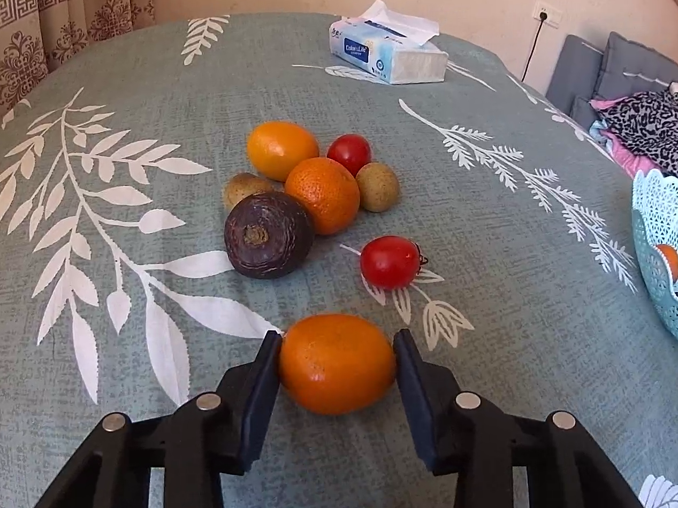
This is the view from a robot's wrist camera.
Keeping the tissue pack where it is, which way must the dark purple fruit located at [268, 236] be moved to reach it, right or left?
Answer:
right
In the photo, compared with the orange located at [337, 363], is the red tomato located at [390, 261] down or up?
Answer:
up
The dark purple fruit located at [268, 236] doesn't move. Which way, right or left, does the red tomato located at [390, 261] need to travel in the image to reach it?
Answer:
left
is the red tomato located at [390, 261] narrow enough for a gripper opening of 1 cm?
Answer:
no
If the dark purple fruit located at [268, 236] marks the destination, how far should the orange located at [337, 363] travel left/right, up/down and forward/back as the camera sees it? Report lengths in centimeters.
Answer:
left by 3.0 cm; up by 4.2 cm; forward by 4.2 cm
Please state whether the tissue pack is down or up from the orange located at [337, 363] in the image frame.
Answer:
up
Suppose the tissue pack doesn't move. Would the dark purple fruit located at [268, 236] have to travel farther from the camera or closer to the camera to reach it?
Answer:
farther
